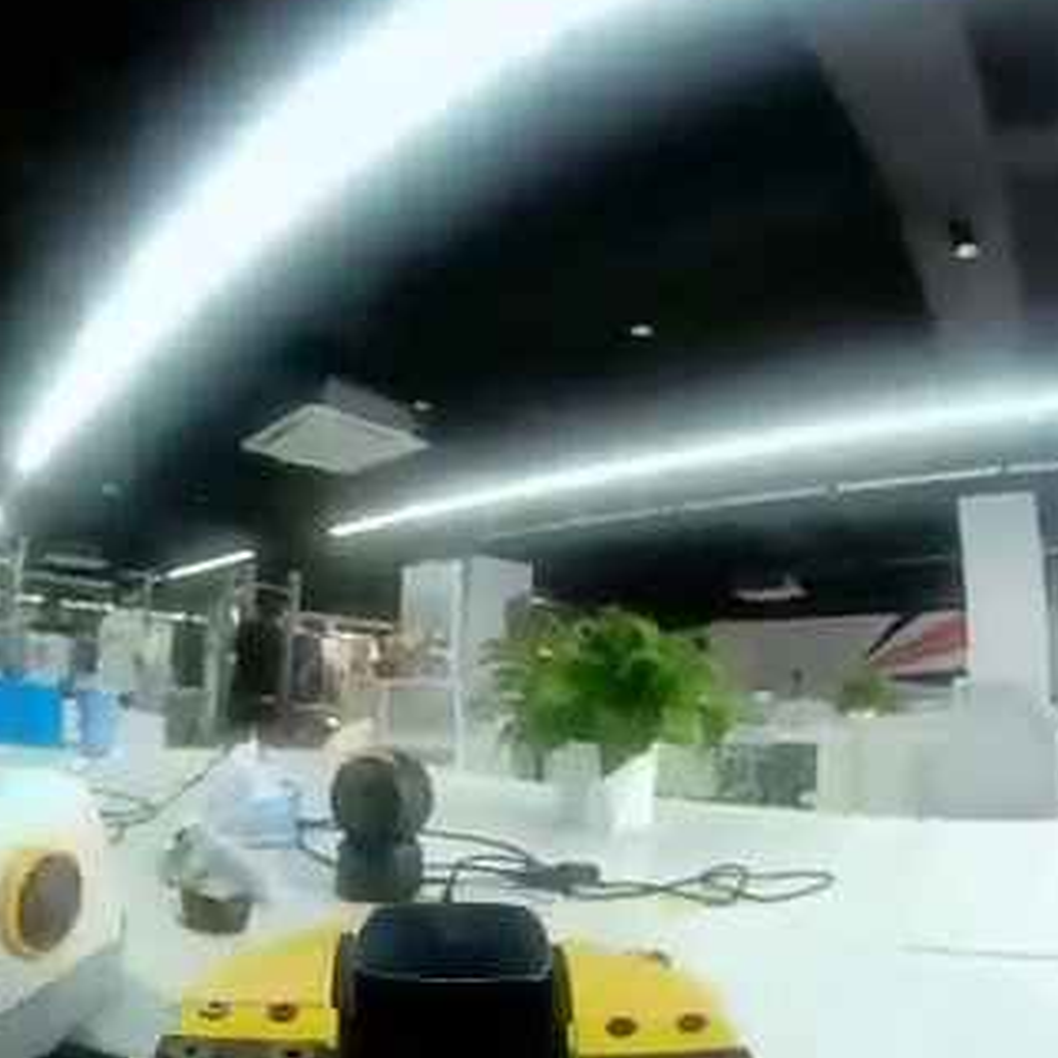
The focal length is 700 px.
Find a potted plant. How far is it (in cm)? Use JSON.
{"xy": [613, 686], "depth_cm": 89.5}
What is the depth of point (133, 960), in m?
0.382
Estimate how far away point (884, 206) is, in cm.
206.9
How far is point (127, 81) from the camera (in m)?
1.606
